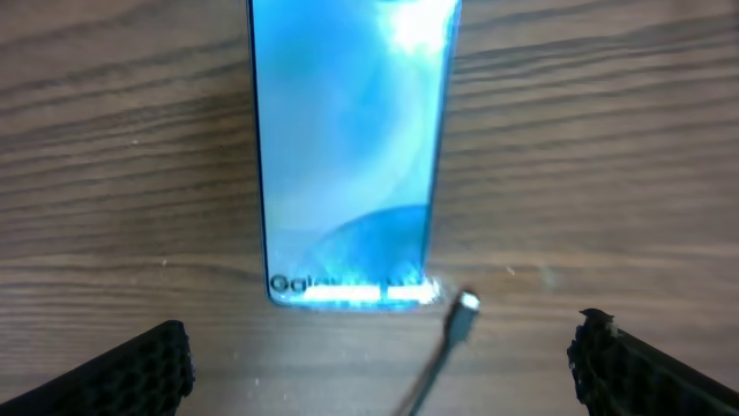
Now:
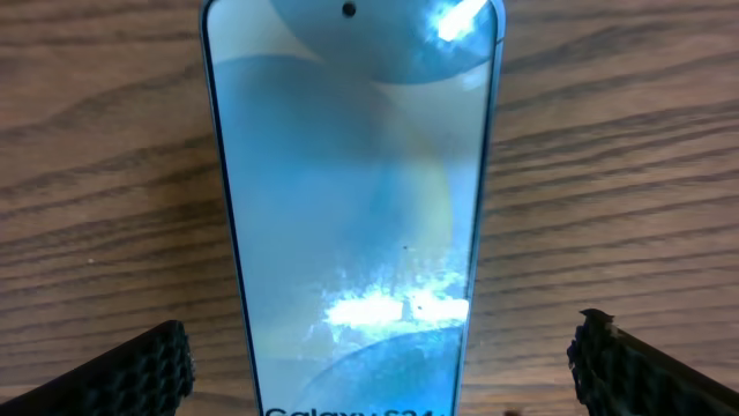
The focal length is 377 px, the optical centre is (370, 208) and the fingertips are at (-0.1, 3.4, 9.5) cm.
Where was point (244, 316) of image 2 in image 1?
[259, 188]
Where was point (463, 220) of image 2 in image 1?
[431, 112]
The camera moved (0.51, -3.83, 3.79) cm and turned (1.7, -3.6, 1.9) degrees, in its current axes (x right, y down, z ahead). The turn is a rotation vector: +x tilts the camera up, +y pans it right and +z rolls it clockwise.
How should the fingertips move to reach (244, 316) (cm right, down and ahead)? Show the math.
In image 1: (259, 188)
Lens distortion: small
Corrected for the turn = (259, 188) rotated by (-1.7, 3.6, -1.9) degrees = (284, 203)
Disparity in y = 203 − 316 = -113 px
Pixels from centre = 203 − 208 = -5 px
Depth = (focal length × move down − pixels from centre × move ahead) ÷ disparity = (377 × (-3.83) − (-5) × 3.79) ÷ (-113) = (-1443.91 − (-18.95)) ÷ (-113) = -1424.96 ÷ (-113) = 12.6 cm
Right of the camera = (x − centre x) × depth ÷ focal length = (244 − 370) × 12.6 ÷ 377 = -4.2 cm
Down from the camera = (y − centre y) × depth ÷ focal length = (316 − 208) × 12.6 ÷ 377 = 3.6 cm
Offset = (right, down, depth) − fingertips = (-4.2, 3.6, 12.6) − (-0.1, 3.4, 9.5) = (-4.1, 0.2, 3.1) cm
Would closing now pinch that exact spot? no
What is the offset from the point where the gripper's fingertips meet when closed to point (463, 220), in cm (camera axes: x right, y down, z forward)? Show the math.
In image 1: (431, 112)
Lens distortion: small
Corrected for the turn = (431, 112) rotated by (-1.7, 3.6, -1.9) degrees = (452, 120)
Disparity in y = 120 − 220 = -100 px
Pixels from centre = 120 − 208 = -88 px
Depth = (focal length × move down − pixels from centre × move ahead) ÷ disparity = (377 × (-3.83) − (-88) × 3.79) ÷ (-100) = (-1443.91 − (-333.52)) ÷ (-100) = -1110.39 ÷ (-100) = 11.1 cm
Right of the camera = (x − centre x) × depth ÷ focal length = (463 − 370) × 11.1 ÷ 377 = 2.7 cm
Down from the camera = (y − centre y) × depth ÷ focal length = (220 − 208) × 11.1 ÷ 377 = 0.4 cm
Offset = (right, down, depth) − fingertips = (2.7, 0.4, 11.1) − (-0.1, 3.4, 9.5) = (2.8, -3.0, 1.6) cm
Would closing now pinch that exact spot? no
